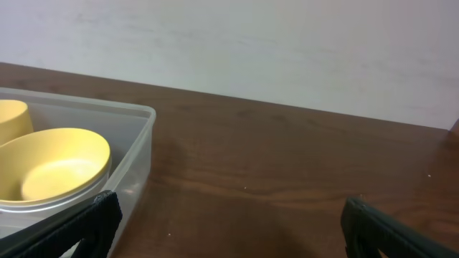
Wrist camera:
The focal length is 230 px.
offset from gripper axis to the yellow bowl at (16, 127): 25 centimetres to the left; 4 centimetres down
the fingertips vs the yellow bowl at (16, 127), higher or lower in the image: lower
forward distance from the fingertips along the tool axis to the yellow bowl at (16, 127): 17 centimetres
